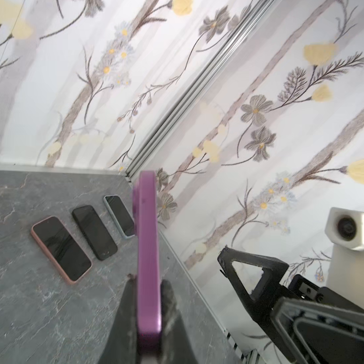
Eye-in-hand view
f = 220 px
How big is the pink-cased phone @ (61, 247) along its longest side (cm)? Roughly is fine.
15 centimeters.
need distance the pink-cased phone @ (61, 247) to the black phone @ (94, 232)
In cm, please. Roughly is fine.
11 centimeters.
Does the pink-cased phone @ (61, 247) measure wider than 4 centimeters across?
Yep.
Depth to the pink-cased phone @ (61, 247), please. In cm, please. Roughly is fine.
50 centimeters.
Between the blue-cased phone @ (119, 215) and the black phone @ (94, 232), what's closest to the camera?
The black phone.
